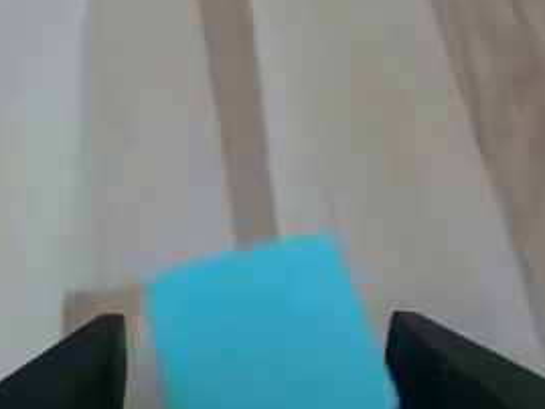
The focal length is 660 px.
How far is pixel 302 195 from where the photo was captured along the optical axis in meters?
0.12

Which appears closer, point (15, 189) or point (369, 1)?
point (15, 189)

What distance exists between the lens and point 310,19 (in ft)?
0.48

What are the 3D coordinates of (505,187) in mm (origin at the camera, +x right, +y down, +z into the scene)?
(41, -3, 123)

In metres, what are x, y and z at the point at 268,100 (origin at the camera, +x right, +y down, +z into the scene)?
(-0.001, -0.021, 0.134)

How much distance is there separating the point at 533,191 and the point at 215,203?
0.185 ft

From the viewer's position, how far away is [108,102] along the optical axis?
13.4 centimetres

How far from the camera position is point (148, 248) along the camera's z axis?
115 millimetres

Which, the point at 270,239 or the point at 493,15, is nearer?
the point at 270,239

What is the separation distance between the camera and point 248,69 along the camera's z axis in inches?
5.44

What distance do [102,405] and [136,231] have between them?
0.04 m

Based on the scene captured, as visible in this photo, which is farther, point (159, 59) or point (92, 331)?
point (159, 59)

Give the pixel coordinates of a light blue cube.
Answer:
(268, 355)

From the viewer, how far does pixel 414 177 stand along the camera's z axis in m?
0.12

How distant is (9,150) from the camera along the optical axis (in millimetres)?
127

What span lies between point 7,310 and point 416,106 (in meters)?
0.09

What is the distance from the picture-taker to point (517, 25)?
145 millimetres
